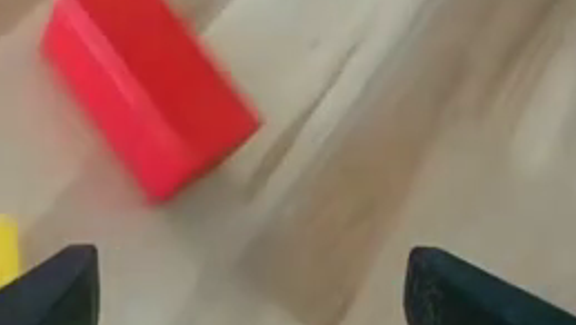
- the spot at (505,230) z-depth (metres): 0.28
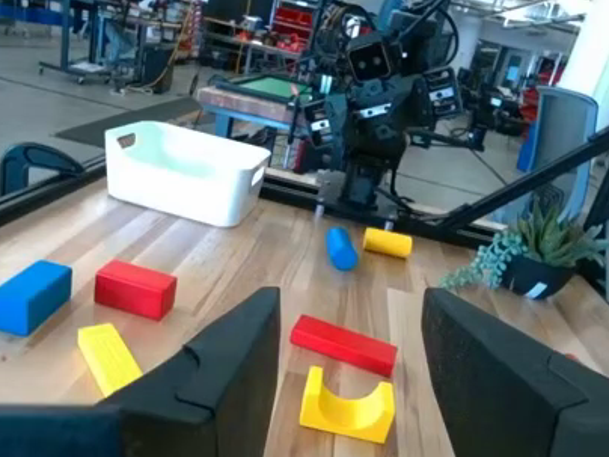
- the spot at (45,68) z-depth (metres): 5.17
